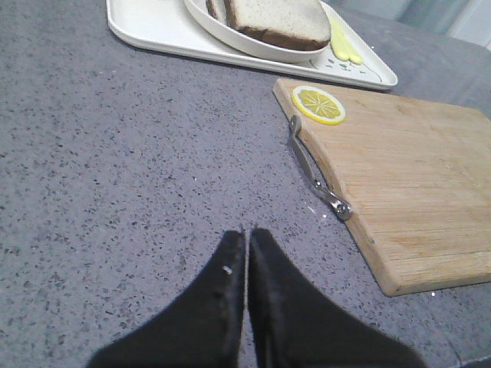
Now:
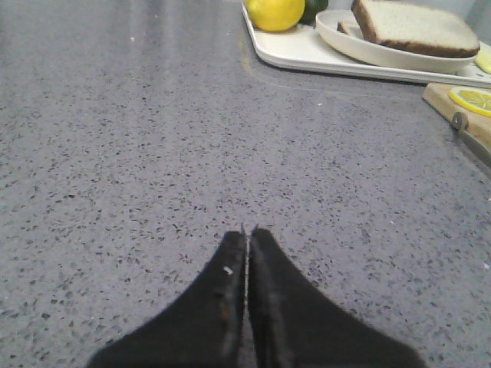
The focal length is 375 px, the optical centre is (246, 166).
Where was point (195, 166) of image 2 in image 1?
[12, 194]
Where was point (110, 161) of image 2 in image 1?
out of view
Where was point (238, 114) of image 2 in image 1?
[75, 116]
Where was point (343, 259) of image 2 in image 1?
[155, 293]
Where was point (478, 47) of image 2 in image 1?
[329, 38]
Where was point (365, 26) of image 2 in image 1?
[228, 4]
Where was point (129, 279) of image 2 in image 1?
out of view
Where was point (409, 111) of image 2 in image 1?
[256, 108]
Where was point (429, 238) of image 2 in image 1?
hidden
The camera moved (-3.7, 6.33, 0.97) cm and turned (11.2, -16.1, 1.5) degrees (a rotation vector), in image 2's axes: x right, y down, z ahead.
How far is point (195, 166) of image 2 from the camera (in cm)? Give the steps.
In image 1: (12, 194)
Lens distortion: small
Without the rotation = (12, 194) rotated by (-11.2, 16.1, -1.5) degrees = (136, 267)
Disparity in y = 267 - 166 = 101 px
Pixels from centre = 267 - 166 = 101 px
Depth = (focal length · move down - pixels from centre · move ahead) / disparity = (375 · 6.33 - 101 · 0.97) / 101 = (2373.75 - 97.97) / 101 = 2275.78 / 101 = 22.5 cm
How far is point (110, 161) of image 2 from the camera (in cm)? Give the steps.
In image 1: out of view, so can't triangulate
Depth by eye ≈ 22.0 cm
